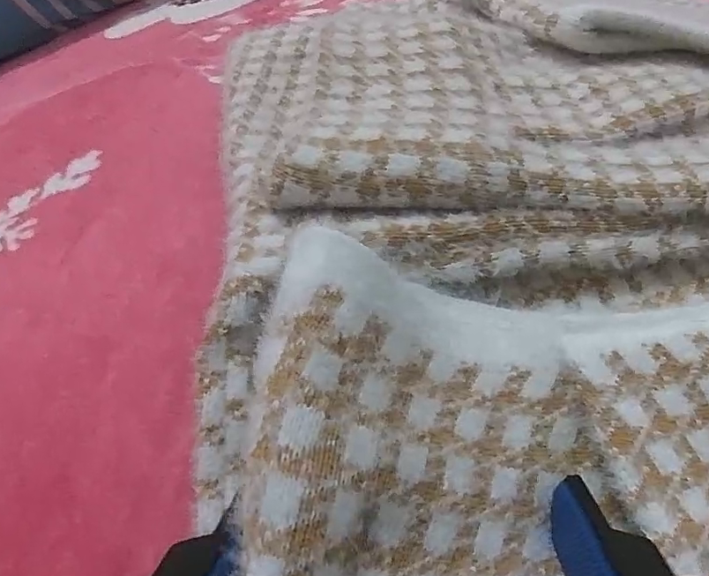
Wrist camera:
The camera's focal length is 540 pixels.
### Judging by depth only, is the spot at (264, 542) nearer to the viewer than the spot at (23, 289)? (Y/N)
Y

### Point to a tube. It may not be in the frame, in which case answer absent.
absent

